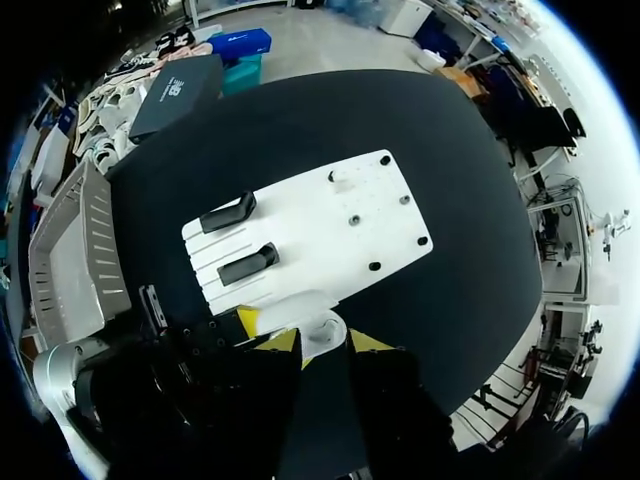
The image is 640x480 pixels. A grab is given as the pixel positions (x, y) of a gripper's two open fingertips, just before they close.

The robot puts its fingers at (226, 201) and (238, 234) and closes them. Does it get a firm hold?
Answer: Yes

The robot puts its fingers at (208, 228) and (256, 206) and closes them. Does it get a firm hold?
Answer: No

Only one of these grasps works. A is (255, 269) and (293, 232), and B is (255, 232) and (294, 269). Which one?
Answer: B

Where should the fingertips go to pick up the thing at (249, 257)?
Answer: [[219, 281], [283, 245]]

